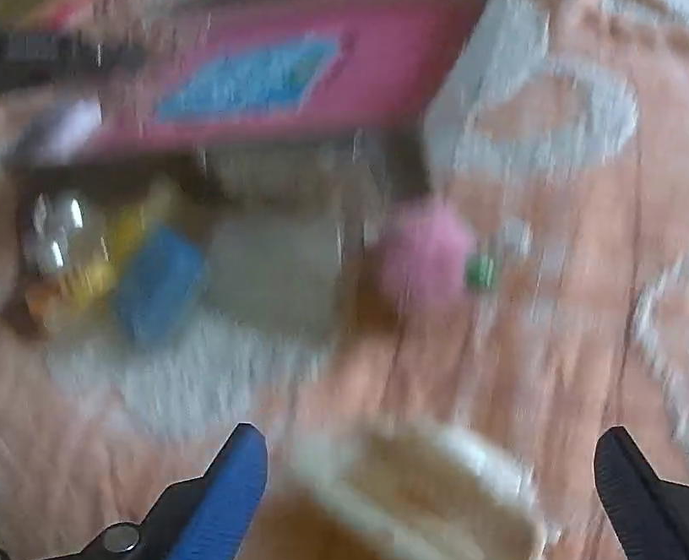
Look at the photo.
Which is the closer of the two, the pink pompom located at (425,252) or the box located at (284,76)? the pink pompom
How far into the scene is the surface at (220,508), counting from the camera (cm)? 8.4 cm
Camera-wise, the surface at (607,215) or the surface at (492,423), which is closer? the surface at (492,423)
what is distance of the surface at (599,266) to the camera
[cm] 16.2 cm
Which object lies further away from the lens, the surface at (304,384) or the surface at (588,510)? the surface at (304,384)
